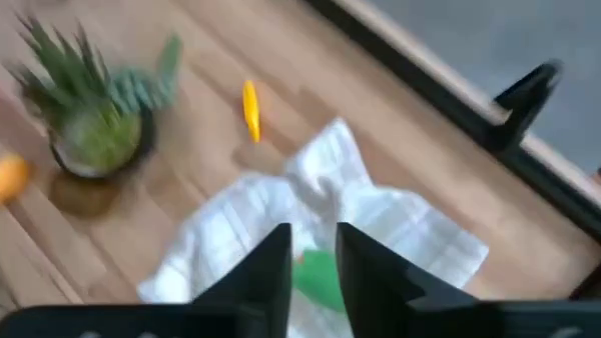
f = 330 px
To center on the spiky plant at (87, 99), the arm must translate left.
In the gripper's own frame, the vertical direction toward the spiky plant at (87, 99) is up.
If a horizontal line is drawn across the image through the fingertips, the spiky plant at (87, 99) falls above it.
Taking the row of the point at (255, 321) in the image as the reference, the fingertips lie above it.
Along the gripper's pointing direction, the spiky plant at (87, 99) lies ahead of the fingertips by 0.20 meters.
